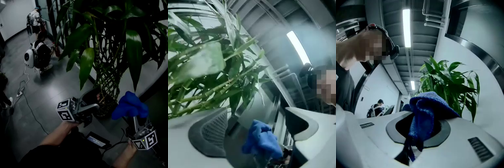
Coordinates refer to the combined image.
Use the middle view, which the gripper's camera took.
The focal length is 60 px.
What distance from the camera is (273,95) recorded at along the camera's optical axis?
176.2 cm

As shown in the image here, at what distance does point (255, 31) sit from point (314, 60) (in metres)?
2.328

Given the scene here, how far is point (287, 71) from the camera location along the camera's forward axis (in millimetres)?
1730

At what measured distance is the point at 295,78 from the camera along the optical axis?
1723mm

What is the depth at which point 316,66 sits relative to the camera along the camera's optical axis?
58.57 inches

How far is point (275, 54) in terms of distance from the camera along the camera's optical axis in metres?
2.019

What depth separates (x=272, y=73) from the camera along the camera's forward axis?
6.559 ft

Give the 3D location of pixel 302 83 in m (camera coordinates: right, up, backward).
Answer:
(1.961, -0.008, -2.074)

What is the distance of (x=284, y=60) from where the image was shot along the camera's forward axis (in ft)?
6.496

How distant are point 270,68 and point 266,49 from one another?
747mm

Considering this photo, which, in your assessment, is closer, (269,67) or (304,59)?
(304,59)

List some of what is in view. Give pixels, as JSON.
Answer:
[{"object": "cloth", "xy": [260, 141]}]

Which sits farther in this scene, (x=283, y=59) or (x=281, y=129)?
(x=283, y=59)

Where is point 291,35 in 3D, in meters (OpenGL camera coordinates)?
(1.053, 1.285, -1.214)

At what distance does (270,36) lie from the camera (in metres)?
1.741

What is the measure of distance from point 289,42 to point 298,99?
2457 millimetres

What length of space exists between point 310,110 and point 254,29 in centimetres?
450.5

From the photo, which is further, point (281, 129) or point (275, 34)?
point (275, 34)
